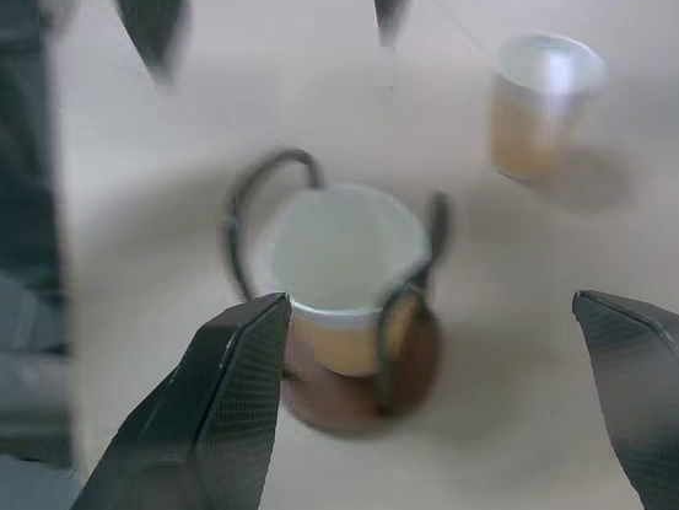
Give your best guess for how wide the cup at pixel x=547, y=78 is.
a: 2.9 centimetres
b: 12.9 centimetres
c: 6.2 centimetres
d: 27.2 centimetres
c
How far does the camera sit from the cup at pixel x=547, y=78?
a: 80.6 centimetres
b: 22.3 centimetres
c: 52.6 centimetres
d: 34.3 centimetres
d
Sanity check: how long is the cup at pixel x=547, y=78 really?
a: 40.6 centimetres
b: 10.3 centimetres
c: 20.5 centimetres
b
